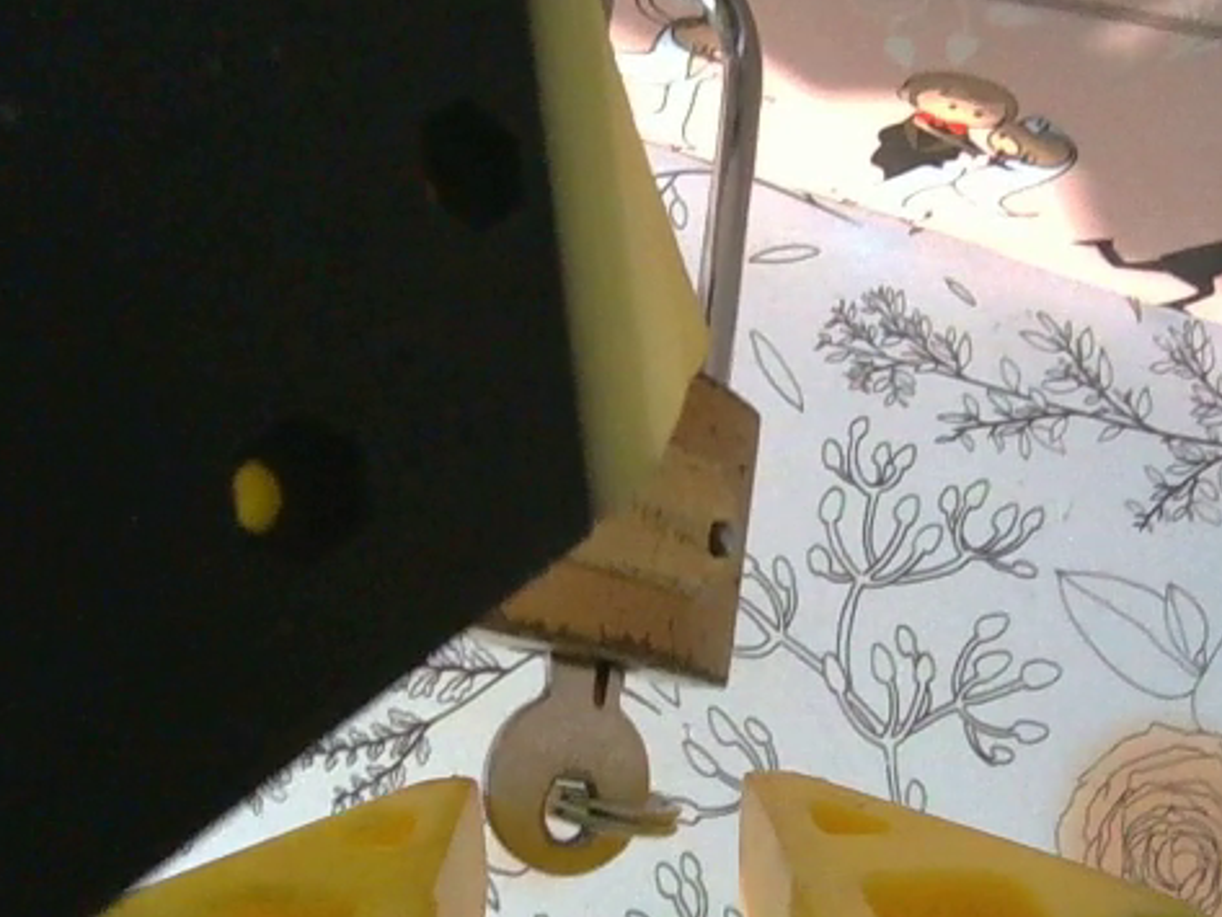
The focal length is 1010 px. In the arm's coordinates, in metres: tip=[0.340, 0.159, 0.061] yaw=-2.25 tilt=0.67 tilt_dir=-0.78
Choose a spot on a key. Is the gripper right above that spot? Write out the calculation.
Key: at (564, 789)
Where the gripper would land: (614, 827)
Gap right in the picture ~ -0.005 m
Gap up in the picture ~ 0.004 m
Picture right, in the arm's axes = (cos(yaw), sin(yaw)) = (cos(-2.25), sin(-2.25)) = (-0.628, -0.778)
Picture up, in the arm's axes = (-sin(yaw), cos(yaw)) = (0.778, -0.628)
Move = gap right * picture right + gap up * picture up = -0.005 * (-0.628, -0.778) + 0.004 * (0.778, -0.628) = (0.006, 0.001) m
Target = tip + move = (0.340, 0.159) + (0.006, 0.001) = (0.346, 0.160) m
Distance to move = sqrt(0.006**2 + 0.001**2) = 0.006 m
Lined up (within 0.02 m)? 0.006 < 0.02, so yes
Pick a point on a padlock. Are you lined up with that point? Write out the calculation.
Padlock: at (647, 533)
Where the gripper would land: (614, 827)
Gap right in the picture ~ 0.002 m
Gap up in the picture ~ 0.025 m
Picture right, in the arm's axes = (cos(yaw), sin(yaw)) = (cos(-2.25), sin(-2.25)) = (-0.628, -0.778)
Picture up, in the arm's axes = (-sin(yaw), cos(yaw)) = (0.778, -0.628)
Move = gap right * picture right + gap up * picture up = 0.002 * (-0.628, -0.778) + 0.025 * (0.778, -0.628) = (0.018, -0.017) m
Target = tip + move = (0.340, 0.159) + (0.018, -0.017) = (0.358, 0.142) m
Distance to move = sqrt(0.018**2 + (-0.017)**2) = 0.025 m
Lined up (within 0.02 m)? 0.025 >= 0.02, so no
